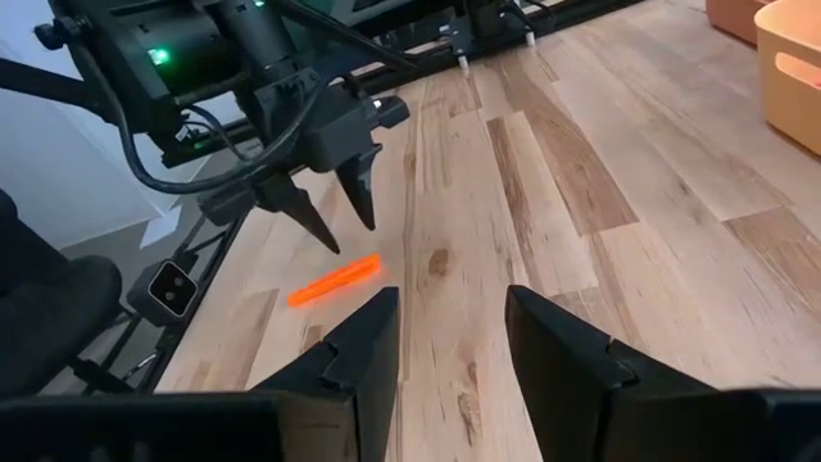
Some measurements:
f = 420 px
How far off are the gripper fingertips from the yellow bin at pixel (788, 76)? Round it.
32 cm.
